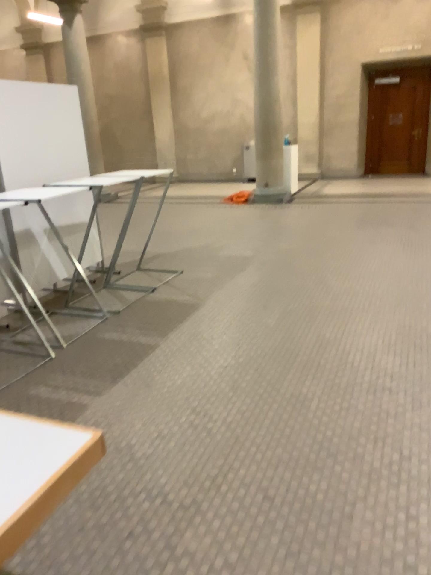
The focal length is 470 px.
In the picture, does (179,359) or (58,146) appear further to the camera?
(58,146)

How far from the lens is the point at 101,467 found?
2.21 metres

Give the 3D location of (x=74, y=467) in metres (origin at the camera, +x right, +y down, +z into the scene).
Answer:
(-0.34, 0.45, 1.14)

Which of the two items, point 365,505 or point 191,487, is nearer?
point 365,505

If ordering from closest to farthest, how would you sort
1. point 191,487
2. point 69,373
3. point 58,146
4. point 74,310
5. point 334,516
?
point 334,516 < point 191,487 < point 69,373 < point 74,310 < point 58,146

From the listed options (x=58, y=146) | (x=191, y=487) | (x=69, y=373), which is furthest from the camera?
(x=58, y=146)

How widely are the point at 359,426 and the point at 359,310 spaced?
1.56 meters

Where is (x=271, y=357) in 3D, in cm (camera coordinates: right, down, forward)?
(38, 51, 318)

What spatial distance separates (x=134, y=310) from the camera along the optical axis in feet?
13.6

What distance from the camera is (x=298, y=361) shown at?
3.10m

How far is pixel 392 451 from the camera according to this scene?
2.19 m

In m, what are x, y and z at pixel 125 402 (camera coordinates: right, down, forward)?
(-0.51, 0.70, 2.72)

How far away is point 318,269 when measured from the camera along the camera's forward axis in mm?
4762

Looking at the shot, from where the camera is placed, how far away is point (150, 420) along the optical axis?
99.9 inches

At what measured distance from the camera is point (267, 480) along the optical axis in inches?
81.7

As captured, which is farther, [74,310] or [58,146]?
[58,146]

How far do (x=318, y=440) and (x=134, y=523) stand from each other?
955 mm

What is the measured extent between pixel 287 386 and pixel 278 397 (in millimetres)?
140

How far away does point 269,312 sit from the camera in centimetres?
394

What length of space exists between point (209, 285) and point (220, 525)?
2.93 metres

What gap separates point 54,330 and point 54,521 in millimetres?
1798

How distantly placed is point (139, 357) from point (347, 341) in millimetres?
1469

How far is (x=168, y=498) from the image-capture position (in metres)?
1.99
